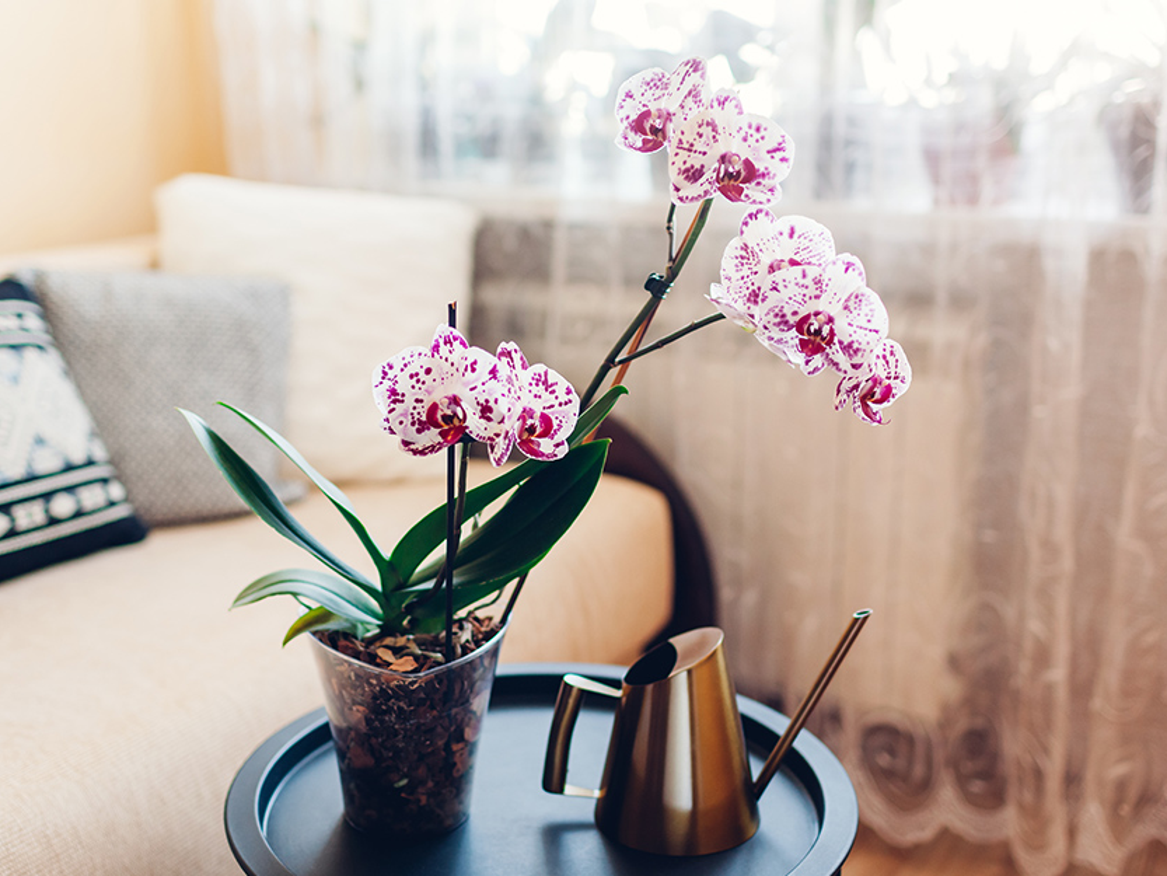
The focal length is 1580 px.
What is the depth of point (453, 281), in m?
2.068
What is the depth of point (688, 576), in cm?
199.0
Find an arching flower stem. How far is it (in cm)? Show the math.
Pixel: (647, 306)
Edge pixels: (586, 409), (710, 198)
Size in the image = sqrt((710 - 586)^2 + (409 - 198)^2) = 245 px
Physical size: about 16.4 cm
Depth = focal length * physical size / size in the image = 1580 * 16.4 / 245 = 105.8 cm
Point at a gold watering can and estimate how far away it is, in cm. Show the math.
Pixel: (678, 749)
Edge pixels: (552, 792), (870, 614)
Size in the image = sqrt((870 - 552)^2 + (792 - 614)^2) = 364 px
Physical size: about 24.8 cm
Depth = focal length * physical size / size in the image = 1580 * 24.8 / 364 = 107.6 cm
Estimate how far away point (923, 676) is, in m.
1.865
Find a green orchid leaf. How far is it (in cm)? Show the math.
Pixel: (486, 492)
Edge pixels: (392, 562), (625, 393)
Size in the image = sqrt((625 - 392)^2 + (562 - 393)^2) = 288 px
Physical size: about 19.6 cm
Depth = focal length * physical size / size in the image = 1580 * 19.6 / 288 = 107.5 cm
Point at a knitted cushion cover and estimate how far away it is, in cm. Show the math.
Pixel: (171, 372)
Edge pixels: (102, 272), (245, 510)
Size in the image = sqrt((245 - 102)^2 + (510 - 272)^2) = 278 px
Physical size: about 31.9 cm
Depth = focal length * physical size / size in the image = 1580 * 31.9 / 278 = 181.3 cm
